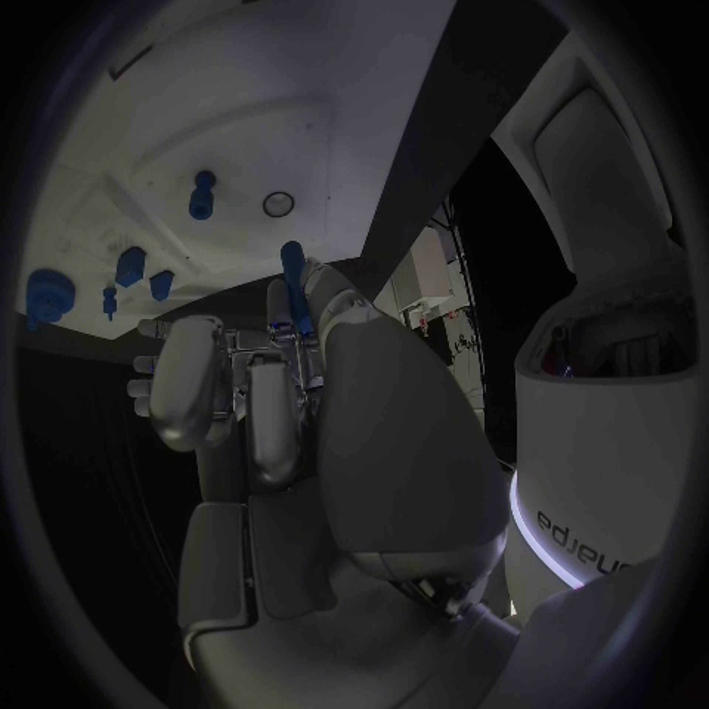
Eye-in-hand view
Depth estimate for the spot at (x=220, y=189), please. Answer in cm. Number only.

8.8

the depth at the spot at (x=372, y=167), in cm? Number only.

11.8

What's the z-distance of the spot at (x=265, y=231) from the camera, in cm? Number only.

13.9

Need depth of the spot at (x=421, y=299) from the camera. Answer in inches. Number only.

53.4

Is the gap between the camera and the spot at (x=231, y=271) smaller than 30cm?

yes

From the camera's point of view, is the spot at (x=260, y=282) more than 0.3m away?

no

